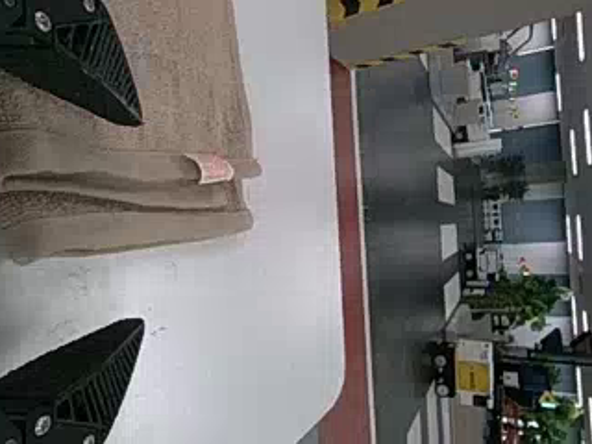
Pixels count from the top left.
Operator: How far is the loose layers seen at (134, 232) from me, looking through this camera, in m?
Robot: The loose layers seen at (134, 232) sits about 0.201 meters away.
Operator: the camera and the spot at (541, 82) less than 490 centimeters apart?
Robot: no
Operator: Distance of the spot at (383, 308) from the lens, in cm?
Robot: It's 348.5 centimeters away.
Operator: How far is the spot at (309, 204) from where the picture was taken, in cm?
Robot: Its depth is about 41.2 centimeters.
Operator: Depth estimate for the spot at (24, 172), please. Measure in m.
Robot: 0.164 meters from the camera.
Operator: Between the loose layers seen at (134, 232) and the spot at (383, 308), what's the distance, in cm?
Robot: Close to 347.1 centimeters.
